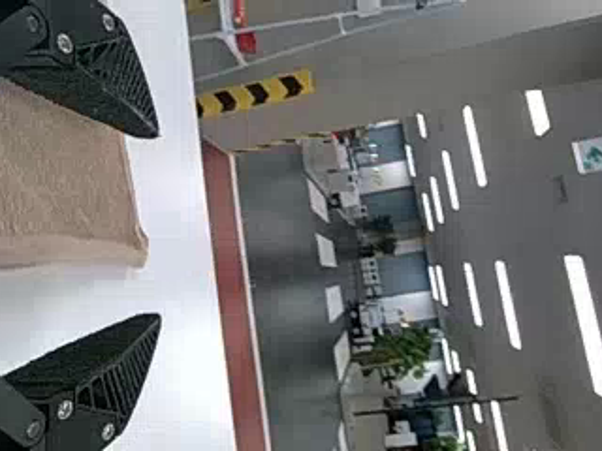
Input: what's the real distance the spot at 499,23 to the spot at 157,354
Round it. Use a full sentence.
Output: The distance separating the spot at 499,23 and the spot at 157,354 is roughly 225 centimetres.
Input: What distance separates the spot at 157,354 from the camera? Round it. Use a full sentence.
Output: Along the camera's viewing axis, the spot at 157,354 is 37 centimetres out.
Input: What's the camera depth reading for the spot at 458,27? Round it. Use a full sentence.
Output: The distance from the camera to the spot at 458,27 is 202 centimetres.
Input: What's the 3D distance the spot at 482,25 to the spot at 458,27? Round it. Use a full sentence.
Output: The vector from the spot at 482,25 to the spot at 458,27 has a length of 12 centimetres.
Input: I'd like the distance from the camera to the spot at 162,202. Round it. Use a full sentence.
Output: The range from the camera to the spot at 162,202 is 42 centimetres.
